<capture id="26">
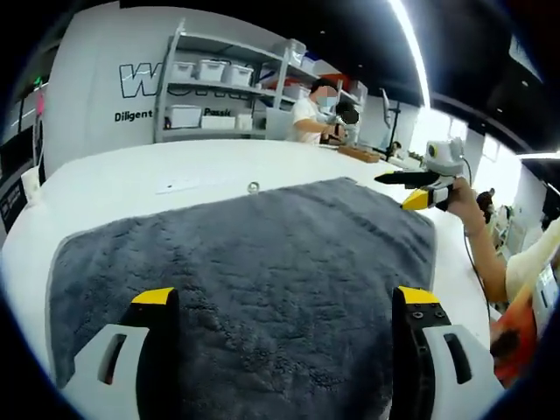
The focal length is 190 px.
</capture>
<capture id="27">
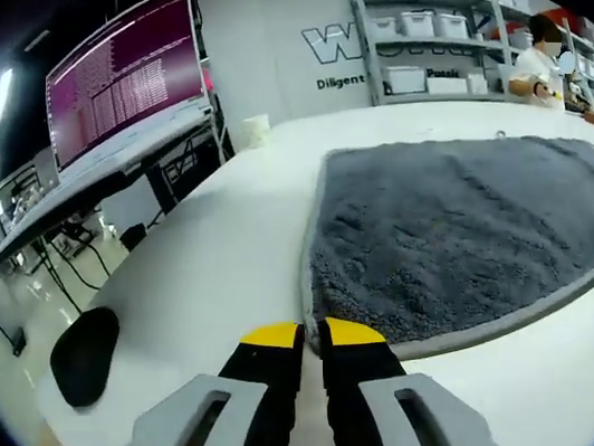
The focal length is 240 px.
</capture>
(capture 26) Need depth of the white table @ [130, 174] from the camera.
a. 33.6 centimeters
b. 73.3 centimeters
a
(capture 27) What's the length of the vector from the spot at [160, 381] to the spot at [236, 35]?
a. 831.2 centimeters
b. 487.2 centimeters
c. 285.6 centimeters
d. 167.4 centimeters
c
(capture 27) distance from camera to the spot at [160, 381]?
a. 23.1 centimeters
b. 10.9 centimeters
b
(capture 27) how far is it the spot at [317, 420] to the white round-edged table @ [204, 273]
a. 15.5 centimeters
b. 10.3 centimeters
a
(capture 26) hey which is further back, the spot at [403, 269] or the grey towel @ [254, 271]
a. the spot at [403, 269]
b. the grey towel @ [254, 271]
a
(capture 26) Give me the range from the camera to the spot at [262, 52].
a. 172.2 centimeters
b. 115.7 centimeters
a
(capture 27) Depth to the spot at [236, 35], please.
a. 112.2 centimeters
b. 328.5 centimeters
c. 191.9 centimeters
c
